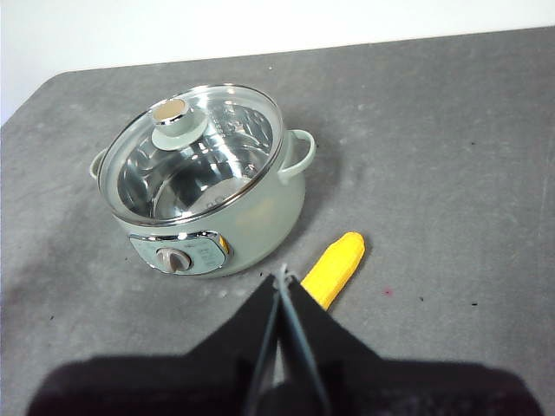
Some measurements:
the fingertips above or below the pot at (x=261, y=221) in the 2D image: Below.
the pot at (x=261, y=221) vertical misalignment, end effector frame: Down: 0.106 m.
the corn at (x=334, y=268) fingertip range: 0.318 m.
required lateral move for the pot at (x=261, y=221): Left.
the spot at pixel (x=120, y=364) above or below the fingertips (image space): Below.
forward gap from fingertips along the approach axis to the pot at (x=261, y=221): 0.298 m.
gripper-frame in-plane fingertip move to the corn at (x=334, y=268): Right: 0.057 m and down: 0.153 m.
